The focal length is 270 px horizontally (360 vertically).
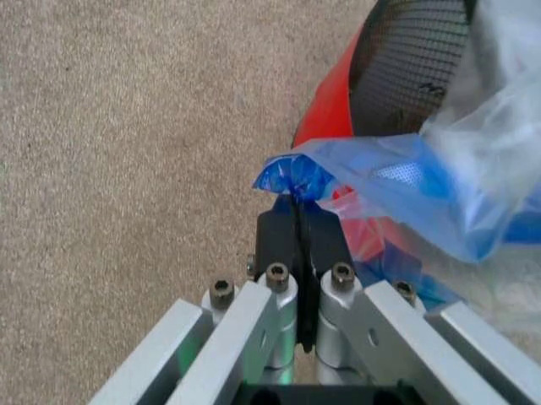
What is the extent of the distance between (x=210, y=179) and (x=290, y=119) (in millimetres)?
124

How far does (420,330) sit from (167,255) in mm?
276

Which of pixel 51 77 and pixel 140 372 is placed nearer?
pixel 140 372

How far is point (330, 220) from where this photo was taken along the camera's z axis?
11.7 cm

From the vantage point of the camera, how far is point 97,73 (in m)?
0.297

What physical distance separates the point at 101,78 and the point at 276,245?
29.3 centimetres

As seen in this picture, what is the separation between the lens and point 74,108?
0.938 ft

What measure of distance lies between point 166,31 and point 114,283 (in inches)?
8.85

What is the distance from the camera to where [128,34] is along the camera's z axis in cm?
31.2

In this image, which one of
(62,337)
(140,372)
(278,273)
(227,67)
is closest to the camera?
(140,372)

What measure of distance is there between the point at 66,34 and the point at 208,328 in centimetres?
33.5

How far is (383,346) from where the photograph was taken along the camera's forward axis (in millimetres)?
73

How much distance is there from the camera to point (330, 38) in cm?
40.5

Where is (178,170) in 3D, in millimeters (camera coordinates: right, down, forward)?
(-104, -30, 314)

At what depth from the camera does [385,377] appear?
74mm

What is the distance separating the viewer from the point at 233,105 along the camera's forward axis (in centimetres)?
34.4

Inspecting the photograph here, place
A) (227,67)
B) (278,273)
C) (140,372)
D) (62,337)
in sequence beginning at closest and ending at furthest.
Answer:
(140,372) < (278,273) < (62,337) < (227,67)

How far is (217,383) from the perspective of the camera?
5.8 cm

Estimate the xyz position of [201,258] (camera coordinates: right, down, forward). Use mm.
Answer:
(-77, 46, 311)

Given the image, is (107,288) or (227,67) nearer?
(107,288)

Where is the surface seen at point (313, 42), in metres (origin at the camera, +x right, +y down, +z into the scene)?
(0.063, -0.175, 0.394)

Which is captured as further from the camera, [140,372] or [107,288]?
[107,288]

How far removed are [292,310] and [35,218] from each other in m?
0.293
